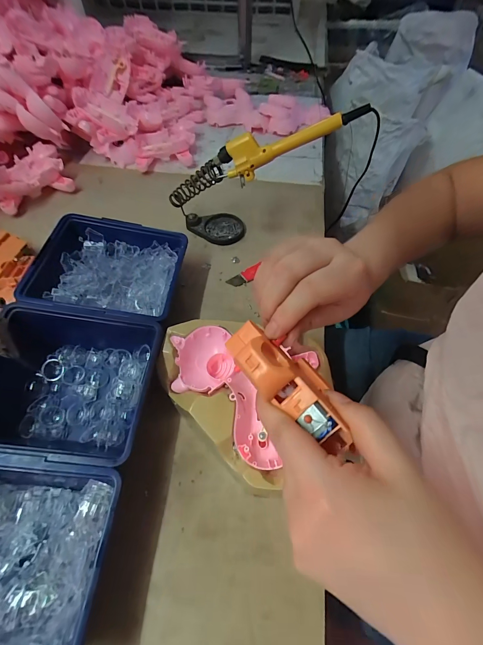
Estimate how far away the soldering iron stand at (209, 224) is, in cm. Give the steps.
Opposite edges: (200, 167), (230, 245)
True size ≈ 12.6 cm
Size in the image = √((230 − 200)² + (245 − 167)²) = 84 px
Focal length ≈ 280 px
Depth = focal length × true size ÷ size in the image = 280 × 12.6 ÷ 84 = 42.0 cm
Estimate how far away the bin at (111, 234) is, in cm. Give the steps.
Opposite edges: (37, 255), (176, 282)
True size ≈ 18.4 cm
Size in the image = √((176 − 37)² + (282 − 255)²) = 142 px
Depth = focal length × true size ÷ size in the image = 280 × 18.4 ÷ 142 = 36.3 cm
